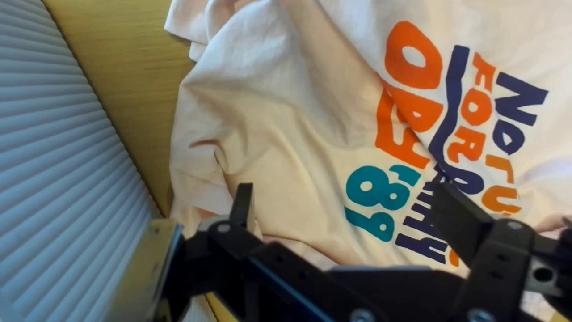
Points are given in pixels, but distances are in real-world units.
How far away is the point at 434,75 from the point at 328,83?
75 millimetres

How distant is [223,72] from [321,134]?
0.274 feet

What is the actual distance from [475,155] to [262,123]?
16.4 centimetres

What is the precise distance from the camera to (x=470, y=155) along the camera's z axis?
0.822 feet

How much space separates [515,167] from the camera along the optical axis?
0.273 metres

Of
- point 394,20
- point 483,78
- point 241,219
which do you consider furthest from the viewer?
point 483,78

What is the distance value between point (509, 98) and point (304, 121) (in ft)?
0.529

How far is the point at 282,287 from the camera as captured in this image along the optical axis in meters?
0.081

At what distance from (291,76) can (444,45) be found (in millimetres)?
115

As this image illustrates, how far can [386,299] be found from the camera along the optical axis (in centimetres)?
8.4

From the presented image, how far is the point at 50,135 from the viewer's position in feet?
0.546

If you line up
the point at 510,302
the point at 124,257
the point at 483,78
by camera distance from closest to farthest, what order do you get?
the point at 510,302 < the point at 124,257 < the point at 483,78

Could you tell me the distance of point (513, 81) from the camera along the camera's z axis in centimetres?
25.0

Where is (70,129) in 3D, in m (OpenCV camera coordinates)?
(-0.121, -0.018, 0.184)

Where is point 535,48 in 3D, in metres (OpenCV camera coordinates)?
(0.185, -0.084, 0.244)

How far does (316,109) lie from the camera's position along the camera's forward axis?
22.9 cm

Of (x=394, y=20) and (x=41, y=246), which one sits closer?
(x=41, y=246)

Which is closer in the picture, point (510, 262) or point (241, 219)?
point (510, 262)

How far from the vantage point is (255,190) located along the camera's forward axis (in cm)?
25.4

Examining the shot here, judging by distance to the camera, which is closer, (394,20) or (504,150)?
(394,20)

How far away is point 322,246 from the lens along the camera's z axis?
27.7cm

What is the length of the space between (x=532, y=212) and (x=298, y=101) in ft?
0.767

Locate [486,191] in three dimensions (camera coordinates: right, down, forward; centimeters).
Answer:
(15.4, 2.3, 25.4)
